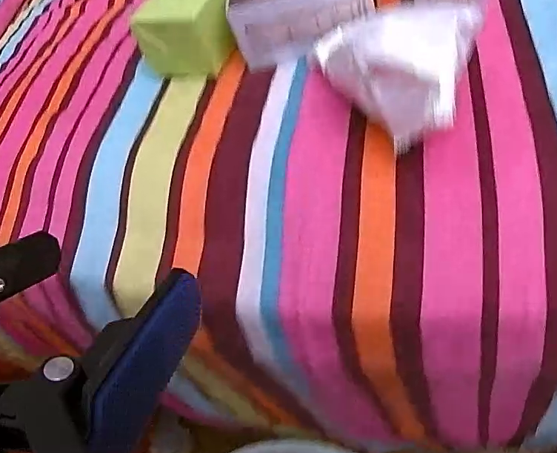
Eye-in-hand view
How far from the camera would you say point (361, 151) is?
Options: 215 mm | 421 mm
215 mm
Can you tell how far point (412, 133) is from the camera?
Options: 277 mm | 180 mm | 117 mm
180 mm
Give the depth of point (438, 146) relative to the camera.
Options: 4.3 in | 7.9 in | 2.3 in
7.9 in
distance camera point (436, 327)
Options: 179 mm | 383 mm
179 mm
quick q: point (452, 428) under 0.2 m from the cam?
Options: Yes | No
No
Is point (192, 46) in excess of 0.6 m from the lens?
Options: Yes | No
No
